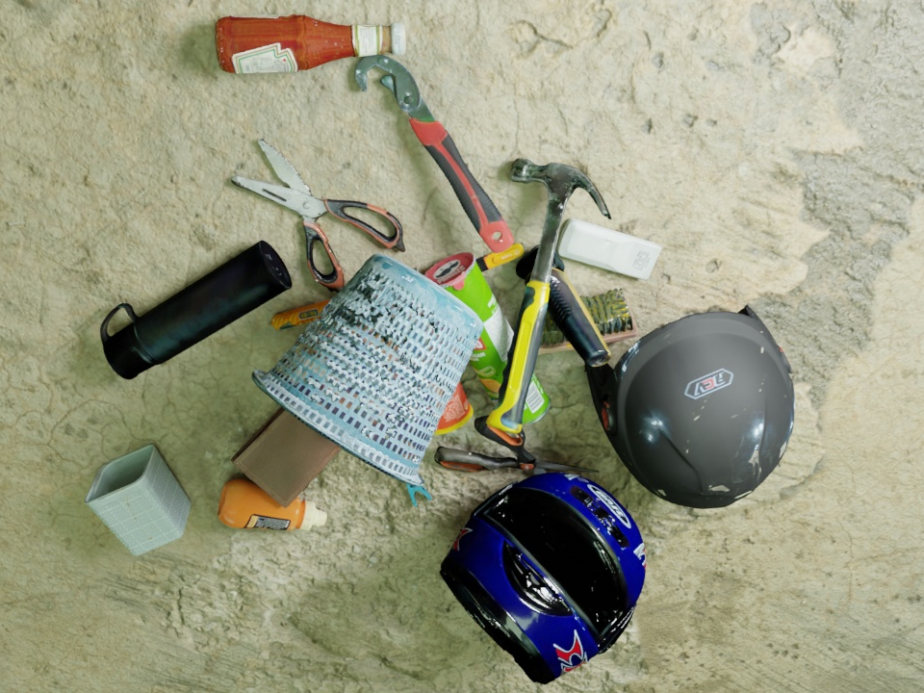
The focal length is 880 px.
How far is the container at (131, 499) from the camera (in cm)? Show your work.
Opposite edges: (112, 460), (165, 544)
Actual span across the line of sight ≈ 13.4 cm
Apparent span = √((165 - 112)² + (544 - 460)²) = 99 px
Depth = focal length · actual span / apparent span = 880 · 13.4 / 99 = 119.1 cm
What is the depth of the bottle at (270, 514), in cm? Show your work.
Opposite edges: (218, 507), (326, 513)
Actual span across the line of sight ≈ 15.0 cm
Apparent span = √((326 - 218)² + (513 - 507)²) = 108 px
Depth = focal length · actual span / apparent span = 880 · 15.0 / 108 = 122.2 cm
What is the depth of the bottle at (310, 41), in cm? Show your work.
Opposite edges: (215, 44), (405, 41)
Actual span across the line of sight ≈ 20.8 cm
Apparent span = √((405 - 215)² + (44 - 41)²) = 190 px
Depth = focal length · actual span / apparent span = 880 · 20.8 / 190 = 96.3 cm
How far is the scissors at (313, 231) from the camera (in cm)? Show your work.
Opposite edges: (259, 146), (402, 229)
Actual span across the line of sight ≈ 20.2 cm
Apparent span = √((402 - 259)² + (229 - 146)²) = 165 px
Depth = focal length · actual span / apparent span = 880 · 20.2 / 165 = 107.7 cm
